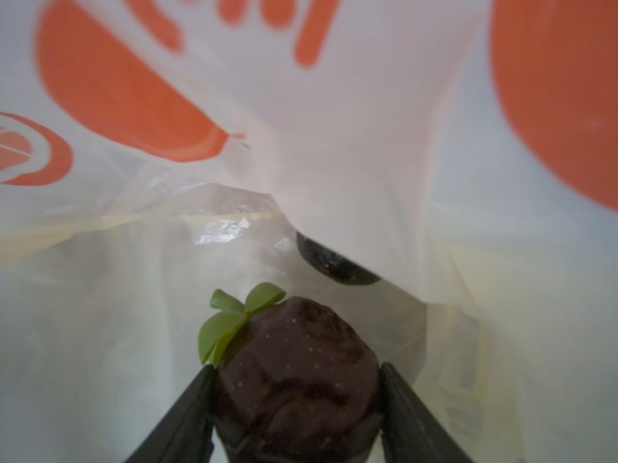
1. From where this photo was taken, how far away is pixel (223, 398)?
A: 76 millimeters
B: 31 millimeters
C: 49 millimeters
D: 118 millimeters
A
2. How much distance separates the camera from pixel (271, 408)?
A: 70 millimeters
B: 128 millimeters
A
3. Report the depth value at pixel (188, 320).
A: 90 millimeters
B: 54 millimeters
C: 151 millimeters
D: 33 millimeters
C
4. Relative to the camera, is pixel (227, 326) nearer than pixel (282, 246)?
A: No
B: Yes
B
